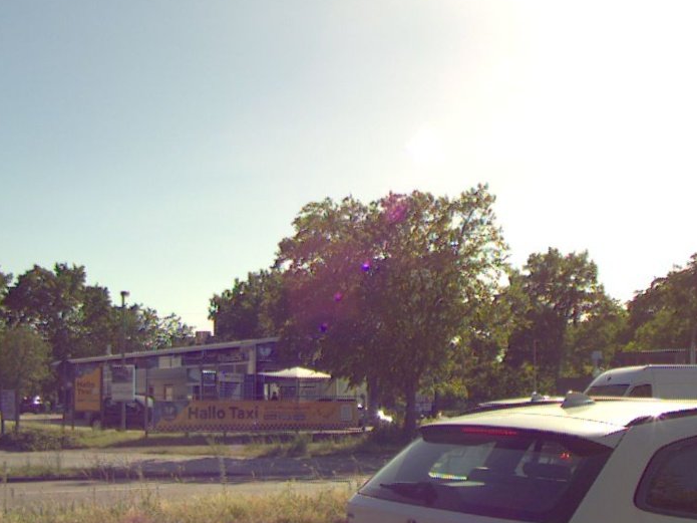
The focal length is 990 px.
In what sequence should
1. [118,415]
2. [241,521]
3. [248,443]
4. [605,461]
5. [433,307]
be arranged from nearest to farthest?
[605,461] → [241,521] → [248,443] → [433,307] → [118,415]

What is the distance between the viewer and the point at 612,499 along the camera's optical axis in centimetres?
351

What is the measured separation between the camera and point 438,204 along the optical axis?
33.3 meters

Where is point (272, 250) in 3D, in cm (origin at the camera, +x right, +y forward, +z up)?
(-248, 3207, 35)

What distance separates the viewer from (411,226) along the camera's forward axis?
115 feet

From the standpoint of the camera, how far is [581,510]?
3.43 metres

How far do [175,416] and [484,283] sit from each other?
11.4m

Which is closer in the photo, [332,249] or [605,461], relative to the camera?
[605,461]

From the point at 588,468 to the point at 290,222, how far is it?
30.5 meters

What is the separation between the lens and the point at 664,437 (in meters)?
3.79

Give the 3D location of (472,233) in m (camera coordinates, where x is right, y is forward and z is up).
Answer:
(4.20, 34.44, 0.89)

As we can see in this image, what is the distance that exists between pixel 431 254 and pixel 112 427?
12148 mm

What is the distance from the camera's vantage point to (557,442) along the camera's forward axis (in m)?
3.71

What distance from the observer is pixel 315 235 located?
32425 millimetres

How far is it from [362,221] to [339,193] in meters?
1.50

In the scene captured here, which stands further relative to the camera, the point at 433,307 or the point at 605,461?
the point at 433,307

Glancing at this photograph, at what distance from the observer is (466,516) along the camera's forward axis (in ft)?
11.6

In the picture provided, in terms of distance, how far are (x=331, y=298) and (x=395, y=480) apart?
2699 centimetres

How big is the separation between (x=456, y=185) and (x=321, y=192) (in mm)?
4824

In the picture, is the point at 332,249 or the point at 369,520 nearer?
the point at 369,520

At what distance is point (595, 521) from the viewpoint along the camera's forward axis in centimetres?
342

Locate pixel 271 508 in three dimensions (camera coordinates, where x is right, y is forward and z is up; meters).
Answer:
(-0.80, 10.00, -2.44)

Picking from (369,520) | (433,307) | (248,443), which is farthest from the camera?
(433,307)
